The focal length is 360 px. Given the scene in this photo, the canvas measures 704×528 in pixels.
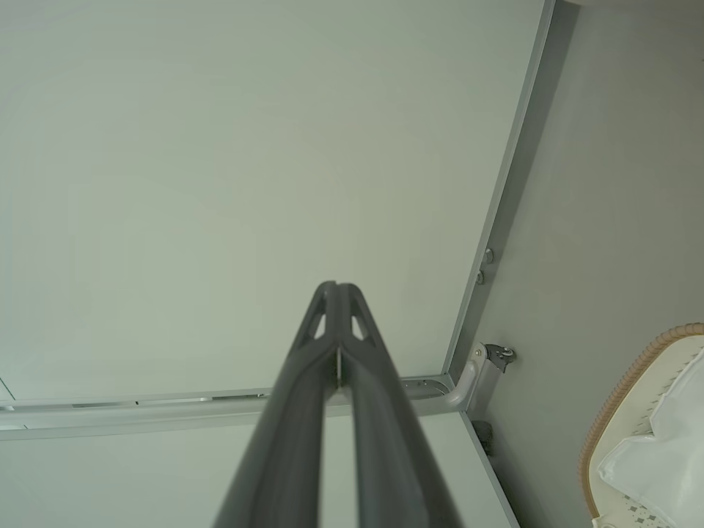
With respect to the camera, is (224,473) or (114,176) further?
(224,473)

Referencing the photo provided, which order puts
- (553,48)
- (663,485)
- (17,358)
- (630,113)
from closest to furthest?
(663,485)
(630,113)
(553,48)
(17,358)

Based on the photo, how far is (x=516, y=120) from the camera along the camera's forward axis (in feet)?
2.225

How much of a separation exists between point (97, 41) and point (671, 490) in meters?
0.952

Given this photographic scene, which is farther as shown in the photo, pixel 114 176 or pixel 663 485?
pixel 114 176

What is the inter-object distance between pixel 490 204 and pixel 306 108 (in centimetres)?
42.1

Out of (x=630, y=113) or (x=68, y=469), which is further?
(x=68, y=469)

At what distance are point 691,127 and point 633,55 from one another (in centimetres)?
14.8

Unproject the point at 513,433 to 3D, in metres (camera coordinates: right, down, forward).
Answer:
(0.367, 0.388, 0.841)

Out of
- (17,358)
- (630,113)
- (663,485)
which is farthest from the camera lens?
(17,358)

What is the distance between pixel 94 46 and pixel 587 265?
857mm

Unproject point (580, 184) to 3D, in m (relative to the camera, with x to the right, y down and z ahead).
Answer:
(0.387, -0.135, 0.633)

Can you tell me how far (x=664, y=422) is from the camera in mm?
397

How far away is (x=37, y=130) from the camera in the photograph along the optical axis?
540 mm

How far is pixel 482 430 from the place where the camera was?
934mm

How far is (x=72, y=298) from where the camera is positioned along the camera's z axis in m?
0.714

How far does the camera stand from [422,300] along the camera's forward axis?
2.885ft

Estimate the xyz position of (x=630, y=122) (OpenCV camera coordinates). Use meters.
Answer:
(0.402, -0.205, 0.537)

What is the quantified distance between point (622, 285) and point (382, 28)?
539mm

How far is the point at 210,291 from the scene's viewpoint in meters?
0.766

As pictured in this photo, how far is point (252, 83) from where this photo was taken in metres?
0.576

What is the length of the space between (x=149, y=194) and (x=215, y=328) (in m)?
0.340

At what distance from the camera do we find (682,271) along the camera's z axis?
1.556 feet
